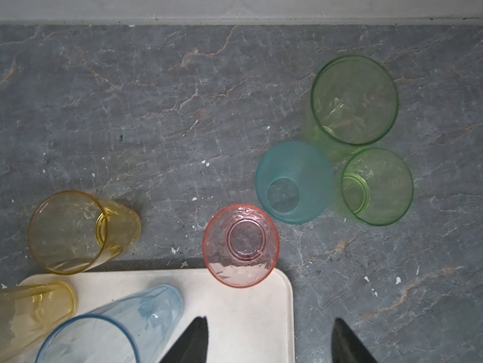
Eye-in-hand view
Would pushing the tall amber tumbler at pixel column 8, row 318 toward the gripper mean moving it rightward in the camera's view?
(a) yes (b) no
Answer: a
After mirroring the image horizontally, which of the two has the larger x coordinate, the tall amber tumbler at pixel column 8, row 318 or the tall translucent blue plastic tumbler at pixel column 295, row 179?
(a) the tall translucent blue plastic tumbler (b) the tall amber tumbler
Answer: b
Cropping in from just one edge, from which edge, bottom or top, would the tall amber tumbler at pixel column 8, row 318 survive longer than the tall translucent blue plastic tumbler at pixel column 295, row 179?
(a) top (b) bottom
Answer: a
